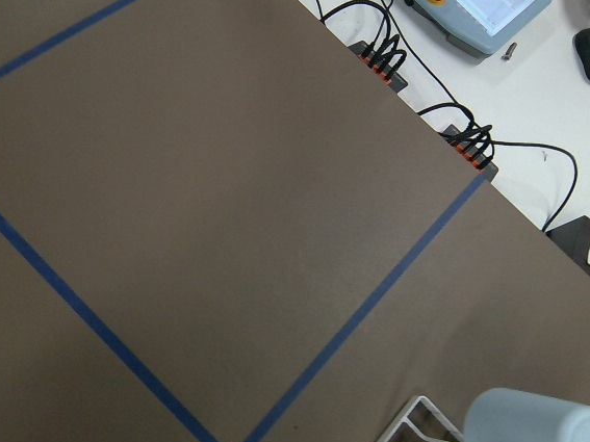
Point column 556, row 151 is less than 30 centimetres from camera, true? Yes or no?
No
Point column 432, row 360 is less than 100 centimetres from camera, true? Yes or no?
Yes
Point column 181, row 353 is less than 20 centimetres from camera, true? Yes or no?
No
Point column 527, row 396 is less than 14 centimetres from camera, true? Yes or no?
No
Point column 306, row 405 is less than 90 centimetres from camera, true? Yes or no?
Yes
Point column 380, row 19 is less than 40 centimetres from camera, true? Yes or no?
No
